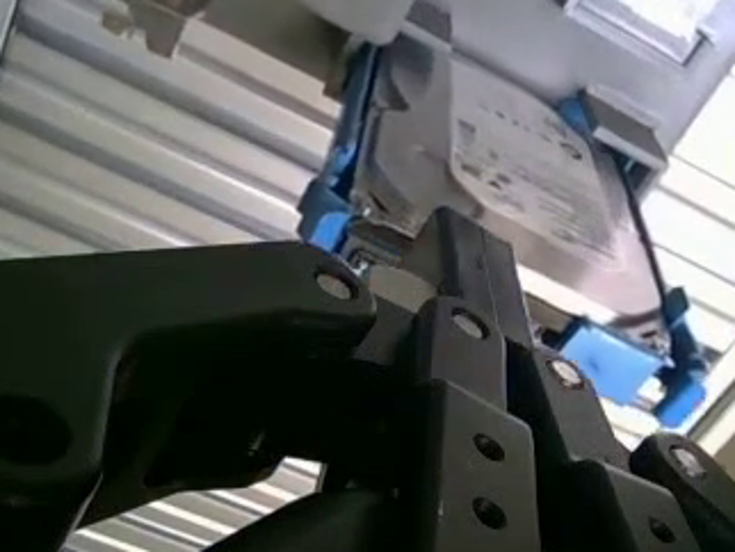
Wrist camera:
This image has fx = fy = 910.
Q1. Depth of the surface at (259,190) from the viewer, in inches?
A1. about 15.4 inches

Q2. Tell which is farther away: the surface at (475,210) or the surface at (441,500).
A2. the surface at (475,210)

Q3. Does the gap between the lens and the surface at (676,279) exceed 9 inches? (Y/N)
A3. Y

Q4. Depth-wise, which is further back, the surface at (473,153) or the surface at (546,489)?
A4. the surface at (473,153)

